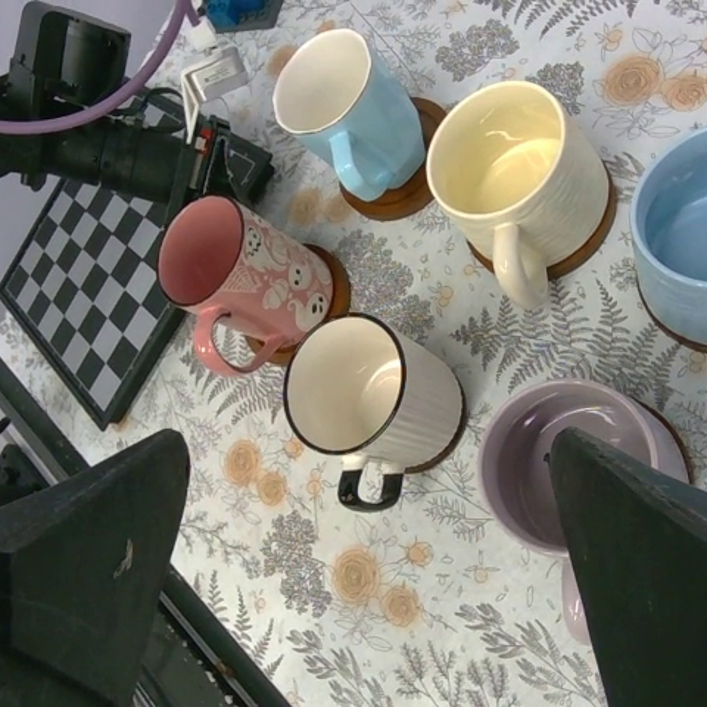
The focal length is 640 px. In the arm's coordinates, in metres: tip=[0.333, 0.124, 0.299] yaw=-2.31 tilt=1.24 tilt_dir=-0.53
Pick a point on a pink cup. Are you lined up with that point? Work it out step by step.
Pink cup: at (243, 276)
Going straight down, the gripper lands at: (618, 514)
Gap right in the picture ≈ -0.206 m
Gap up in the picture ≈ 0.161 m
Picture right, in the arm's axes = (cos(yaw), sin(yaw)) = (cos(-2.31), sin(-2.31)) = (-0.674, -0.739)
Picture up, in the arm's axes = (-sin(yaw), cos(yaw)) = (0.739, -0.674)
Move = gap right · picture right + gap up · picture up = -0.206 · (-0.674, -0.739) + 0.161 · (0.739, -0.674) = (0.258, 0.044) m
Target = tip + move = (0.333, 0.124) + (0.258, 0.044) = (0.591, 0.168) m
Length of the move = √(0.258² + 0.044²) = 0.262 m
Lined up (within 0.02 m)? 0.262 ≥ 0.02, so no
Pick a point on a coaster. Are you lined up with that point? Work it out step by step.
Coaster: at (404, 199)
Going straight down, the gripper lands at: (618, 514)
Gap right in the picture ≈ -0.135 m
Gap up in the picture ≈ 0.253 m
Picture right, in the arm's axes = (cos(yaw), sin(yaw)) = (cos(-2.31), sin(-2.31)) = (-0.674, -0.739)
Picture up, in the arm's axes = (-sin(yaw), cos(yaw)) = (0.739, -0.674)
Move = gap right · picture right + gap up · picture up = -0.135 · (-0.674, -0.739) + 0.253 · (0.739, -0.674) = (0.278, -0.071) m
Target = tip + move = (0.333, 0.124) + (0.278, -0.071) = (0.611, 0.053) m
Length of the move = √(0.278² + (-0.071)²) = 0.287 m
Lined up (within 0.02 m)? 0.287 ≥ 0.02, so no
